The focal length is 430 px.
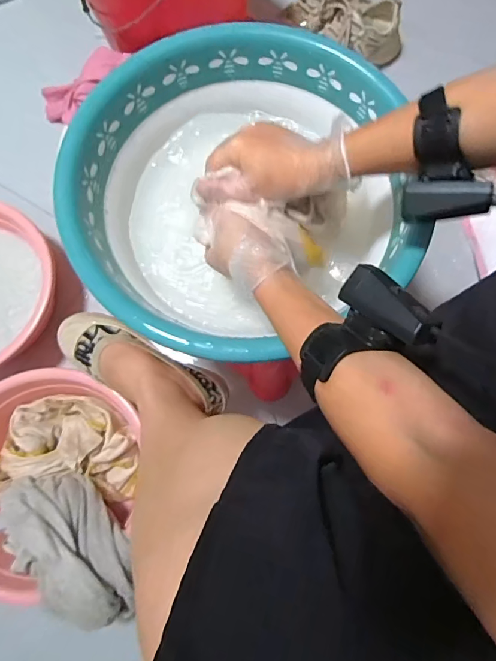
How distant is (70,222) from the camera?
426 millimetres

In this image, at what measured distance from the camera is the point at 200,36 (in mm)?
468

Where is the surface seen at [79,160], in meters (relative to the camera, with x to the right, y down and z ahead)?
(-0.169, -0.175, 0.445)

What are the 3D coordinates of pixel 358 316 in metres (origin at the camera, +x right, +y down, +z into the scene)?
(0.079, -0.011, 0.301)

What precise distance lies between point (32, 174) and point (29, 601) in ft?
2.410

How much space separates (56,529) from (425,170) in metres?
0.616

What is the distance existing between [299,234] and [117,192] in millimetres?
230

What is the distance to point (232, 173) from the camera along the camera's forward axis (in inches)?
16.15

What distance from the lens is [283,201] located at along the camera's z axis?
42.1 cm

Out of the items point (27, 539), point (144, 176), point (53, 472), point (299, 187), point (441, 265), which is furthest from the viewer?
point (441, 265)

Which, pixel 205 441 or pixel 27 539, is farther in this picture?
pixel 27 539

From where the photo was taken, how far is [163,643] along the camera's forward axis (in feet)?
0.538

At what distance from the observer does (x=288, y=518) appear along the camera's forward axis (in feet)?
0.670

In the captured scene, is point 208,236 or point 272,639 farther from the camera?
point 208,236

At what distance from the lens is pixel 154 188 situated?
523 millimetres

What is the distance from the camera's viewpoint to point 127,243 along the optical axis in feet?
1.660

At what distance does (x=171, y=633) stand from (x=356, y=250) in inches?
17.39

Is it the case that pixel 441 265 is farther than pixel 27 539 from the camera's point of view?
Yes

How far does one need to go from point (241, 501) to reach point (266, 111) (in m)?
0.490

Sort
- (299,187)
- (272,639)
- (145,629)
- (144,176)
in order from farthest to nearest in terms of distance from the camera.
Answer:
(144,176)
(299,187)
(145,629)
(272,639)

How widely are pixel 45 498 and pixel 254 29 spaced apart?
649mm

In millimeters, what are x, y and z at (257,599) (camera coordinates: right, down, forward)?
(5, 107, 176)

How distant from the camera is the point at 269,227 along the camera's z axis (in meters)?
0.417
